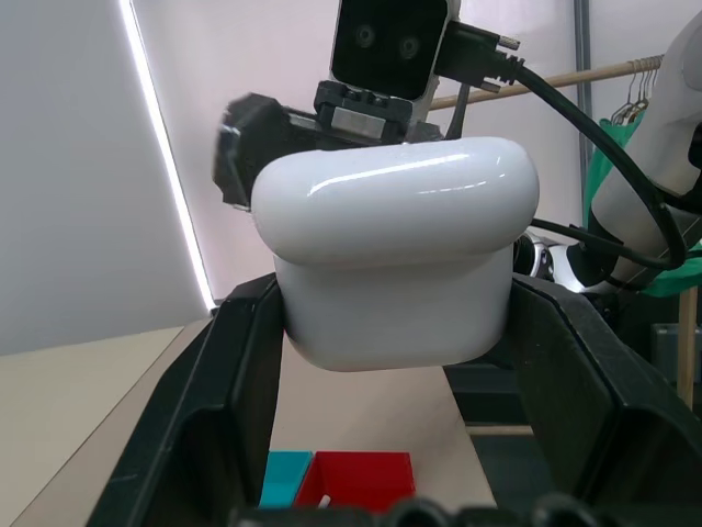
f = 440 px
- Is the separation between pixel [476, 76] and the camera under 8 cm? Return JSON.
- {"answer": false}
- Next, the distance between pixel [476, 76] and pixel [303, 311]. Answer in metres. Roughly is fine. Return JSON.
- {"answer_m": 0.13}
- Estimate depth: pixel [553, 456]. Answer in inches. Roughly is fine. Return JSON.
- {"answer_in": 3}
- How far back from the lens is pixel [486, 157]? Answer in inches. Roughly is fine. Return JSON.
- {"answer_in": 3}
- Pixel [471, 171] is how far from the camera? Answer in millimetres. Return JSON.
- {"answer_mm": 74}
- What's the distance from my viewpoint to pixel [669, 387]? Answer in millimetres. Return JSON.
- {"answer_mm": 61}
